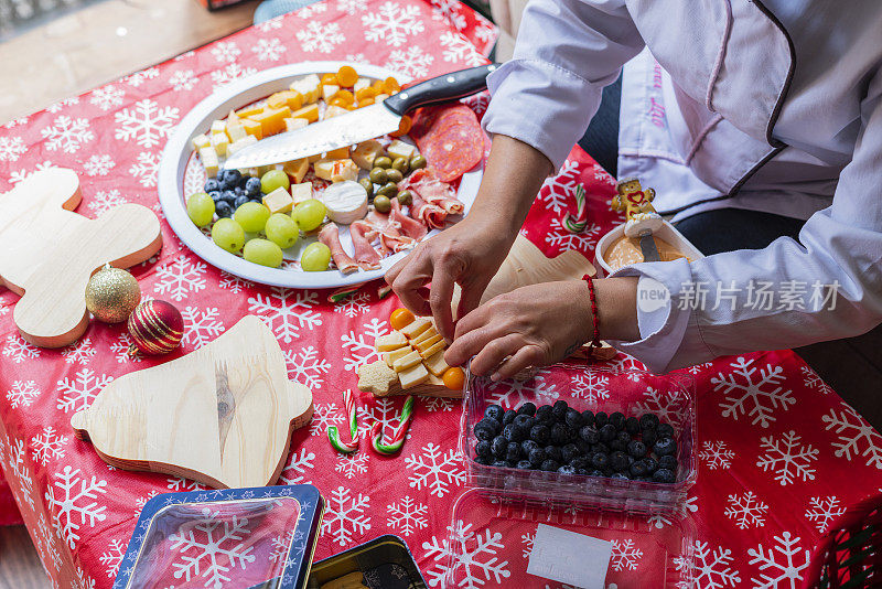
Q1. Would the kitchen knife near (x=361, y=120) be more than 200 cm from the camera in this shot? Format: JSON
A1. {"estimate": false}

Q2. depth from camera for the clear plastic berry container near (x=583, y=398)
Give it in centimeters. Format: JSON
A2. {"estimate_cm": 88.0}

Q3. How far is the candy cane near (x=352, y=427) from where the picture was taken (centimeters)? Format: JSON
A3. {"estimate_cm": 87.2}

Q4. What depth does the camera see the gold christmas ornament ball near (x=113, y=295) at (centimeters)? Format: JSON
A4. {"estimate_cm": 89.5}

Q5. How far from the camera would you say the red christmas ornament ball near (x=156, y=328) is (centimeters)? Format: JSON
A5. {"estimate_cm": 87.8}

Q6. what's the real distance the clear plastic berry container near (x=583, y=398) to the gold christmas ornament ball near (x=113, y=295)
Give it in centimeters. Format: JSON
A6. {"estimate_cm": 41.0}

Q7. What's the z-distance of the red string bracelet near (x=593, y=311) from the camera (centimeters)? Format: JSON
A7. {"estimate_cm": 86.2}

